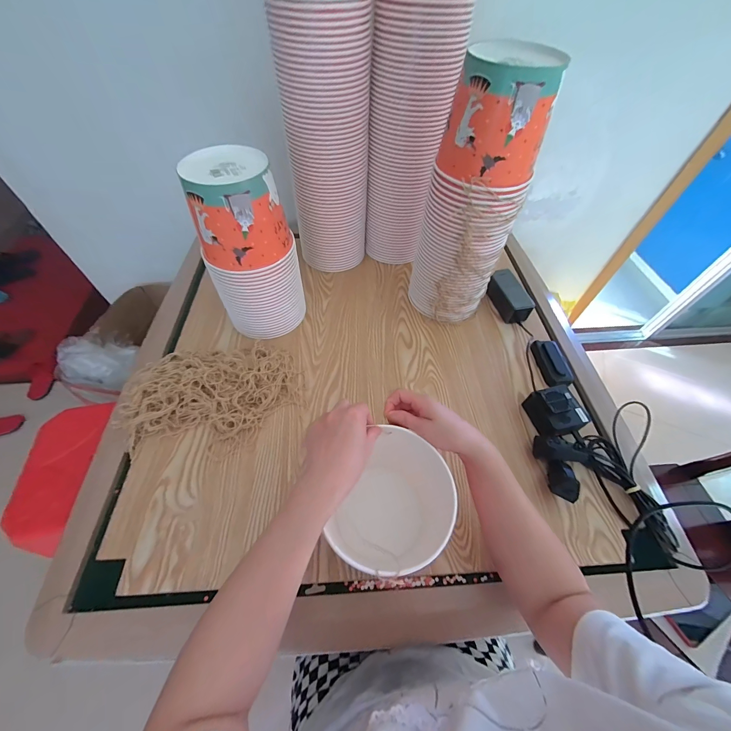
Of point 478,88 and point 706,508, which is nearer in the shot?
point 478,88

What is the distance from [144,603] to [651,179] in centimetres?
166.4

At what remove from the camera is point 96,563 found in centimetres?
42.9

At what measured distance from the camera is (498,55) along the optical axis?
417 millimetres

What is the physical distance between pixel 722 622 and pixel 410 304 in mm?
984

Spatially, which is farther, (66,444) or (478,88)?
(66,444)

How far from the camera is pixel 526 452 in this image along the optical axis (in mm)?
534

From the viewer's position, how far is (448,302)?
64.9 cm

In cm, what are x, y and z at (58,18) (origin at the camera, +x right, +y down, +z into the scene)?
(-72.9, -82.6, 73.8)

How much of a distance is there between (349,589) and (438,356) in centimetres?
43.3

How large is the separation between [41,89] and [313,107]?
0.794 meters

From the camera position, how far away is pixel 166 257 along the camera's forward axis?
1.151m

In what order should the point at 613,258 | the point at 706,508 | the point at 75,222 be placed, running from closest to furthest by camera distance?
1. the point at 706,508
2. the point at 75,222
3. the point at 613,258

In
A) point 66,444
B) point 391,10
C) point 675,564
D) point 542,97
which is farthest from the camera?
point 66,444

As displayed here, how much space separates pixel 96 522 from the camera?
1.497ft

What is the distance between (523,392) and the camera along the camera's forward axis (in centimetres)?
61.0

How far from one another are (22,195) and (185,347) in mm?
730

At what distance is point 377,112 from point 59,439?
1024mm

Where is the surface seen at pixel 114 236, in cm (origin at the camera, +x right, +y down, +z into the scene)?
(-83.1, -42.6, 102.7)

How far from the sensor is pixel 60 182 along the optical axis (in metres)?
0.884

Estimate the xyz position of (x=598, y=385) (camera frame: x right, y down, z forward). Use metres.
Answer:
(0.474, 0.041, 0.631)

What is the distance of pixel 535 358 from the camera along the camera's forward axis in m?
0.638
